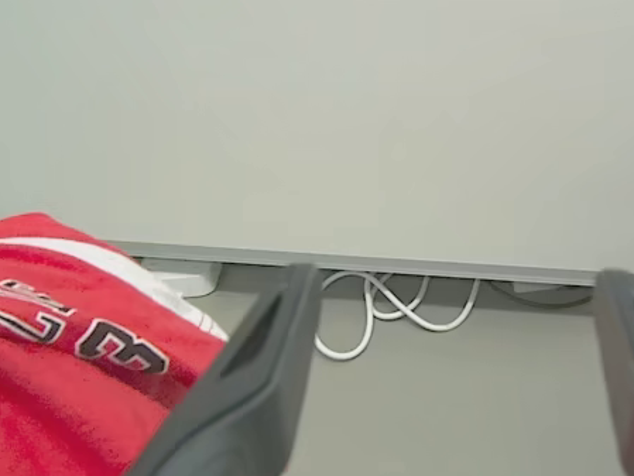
- distance from camera to the surface at <45, 382>: 8 inches
- the surface at <140, 390> depth from viewpoint: 8 inches
- farthest of the surface at <175, 158> and the surface at <564, 157>: the surface at <175, 158>
